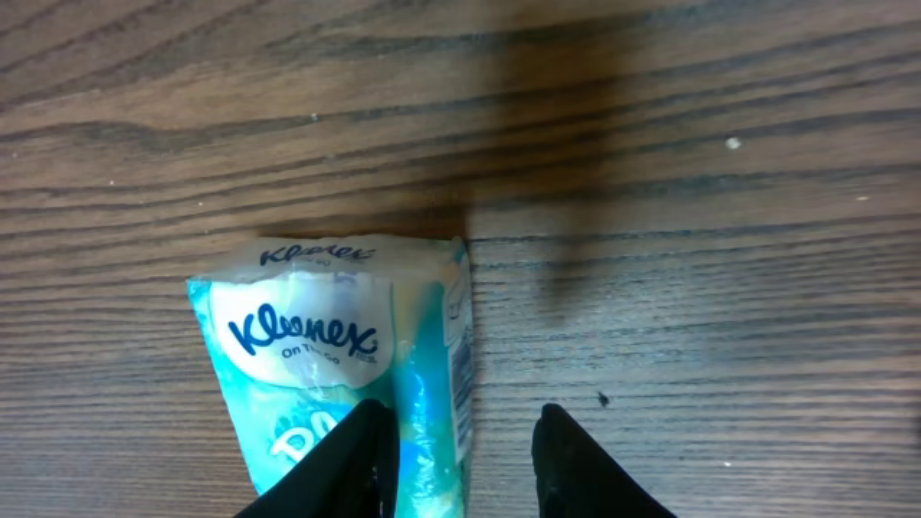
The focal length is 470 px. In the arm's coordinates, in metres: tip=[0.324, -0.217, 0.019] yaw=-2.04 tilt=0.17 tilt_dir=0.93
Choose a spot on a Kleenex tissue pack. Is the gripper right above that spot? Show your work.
Kleenex tissue pack: pixel (334, 315)
Going straight down, the gripper lands at: (459, 415)
Gap right in the image ≈ -0.022 m
Gap up in the image ≈ 0.024 m
Image right, in the arm's axes = (cos(yaw), sin(yaw)) = (cos(-2.04), sin(-2.04)) = (-0.452, -0.892)
Image up, in the arm's axes = (-sin(yaw), cos(yaw)) = (0.892, -0.452)
Move = gap right · image right + gap up · image up = -0.022 · (-0.452, -0.892) + 0.024 · (0.892, -0.452) = (0.031, 0.009) m
Goal = tip + move = (0.324, -0.217) + (0.031, 0.009) = (0.355, -0.208) m
Length of the move = √(0.031² + 0.009²) = 0.032 m
Lined up (within 0.02 m)? 0.032 ≥ 0.02, so no
